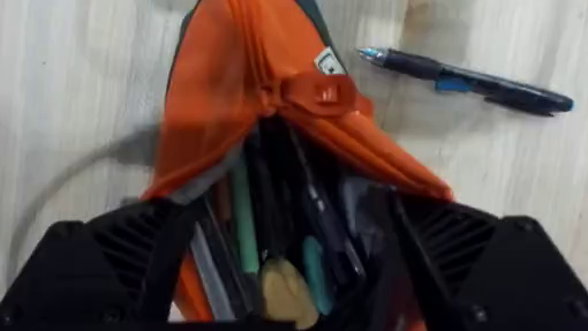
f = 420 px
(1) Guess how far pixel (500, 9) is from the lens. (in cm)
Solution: 26.7 centimetres
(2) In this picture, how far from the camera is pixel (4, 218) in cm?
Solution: 24.1 centimetres
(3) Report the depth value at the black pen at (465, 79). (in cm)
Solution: 26.2 centimetres
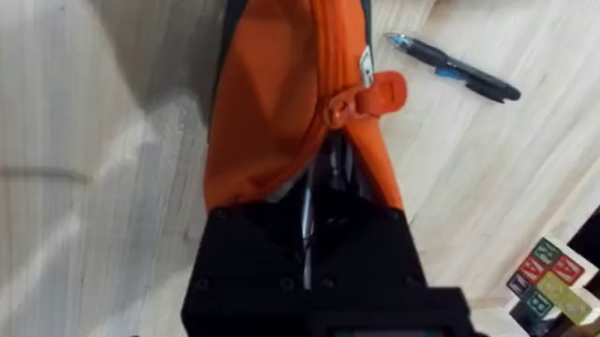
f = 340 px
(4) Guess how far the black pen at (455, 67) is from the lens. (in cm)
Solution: 25.6 centimetres
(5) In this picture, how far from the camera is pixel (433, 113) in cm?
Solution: 27.7 centimetres
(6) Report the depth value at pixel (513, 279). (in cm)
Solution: 47.9 centimetres
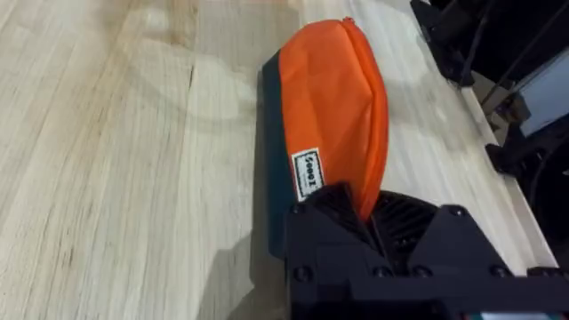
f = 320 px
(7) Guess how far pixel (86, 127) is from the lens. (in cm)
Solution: 22.4 centimetres
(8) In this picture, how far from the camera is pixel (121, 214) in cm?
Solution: 20.9 centimetres
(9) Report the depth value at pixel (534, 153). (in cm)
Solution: 42.2 centimetres
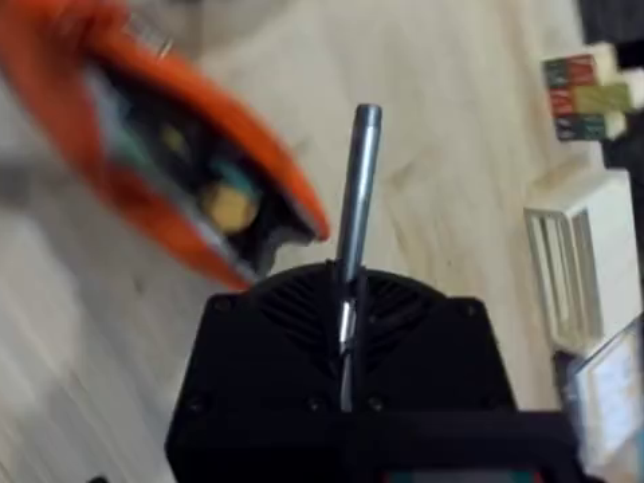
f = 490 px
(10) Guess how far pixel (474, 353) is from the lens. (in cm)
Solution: 13.2 centimetres
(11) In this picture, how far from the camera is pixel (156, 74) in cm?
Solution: 24.5 centimetres
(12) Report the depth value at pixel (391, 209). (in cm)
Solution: 44.1 centimetres
